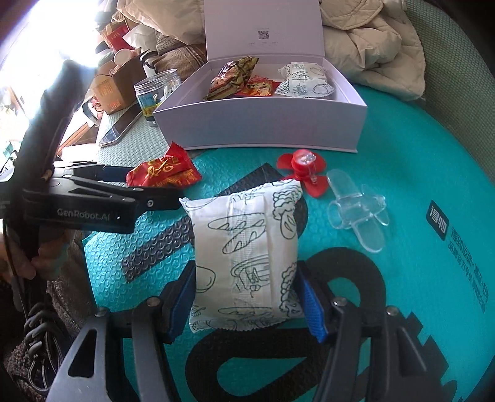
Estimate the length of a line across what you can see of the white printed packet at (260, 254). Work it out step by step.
Real size: about 5.5 cm
Endpoints: (195, 260), (297, 252)
Size in pixels = sqrt((297 - 195)^2 + (260 - 252)^2) = 102 px
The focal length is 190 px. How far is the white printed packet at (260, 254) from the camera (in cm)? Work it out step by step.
Distance from the camera = focal length * real size / size in pixels = 190 * 5.5 / 102 = 10.2 cm
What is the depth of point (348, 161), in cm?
17.6
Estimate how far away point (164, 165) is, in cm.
16.5
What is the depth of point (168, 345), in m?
0.112
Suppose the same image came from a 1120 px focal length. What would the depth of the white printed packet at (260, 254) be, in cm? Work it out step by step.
Distance from the camera = focal length * real size / size in pixels = 1120 * 5.5 / 102 = 60.4 cm
